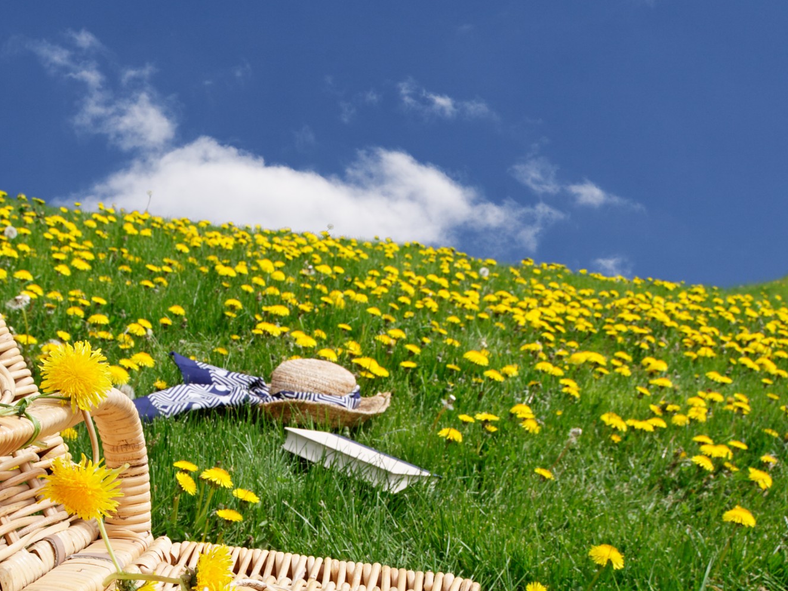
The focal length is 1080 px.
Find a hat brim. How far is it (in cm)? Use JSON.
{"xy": [328, 411], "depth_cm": 241.1}
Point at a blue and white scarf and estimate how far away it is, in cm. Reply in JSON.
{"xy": [222, 391], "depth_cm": 245.4}
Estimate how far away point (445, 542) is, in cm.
198.7
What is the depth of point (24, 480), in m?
1.591
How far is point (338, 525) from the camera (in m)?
1.998
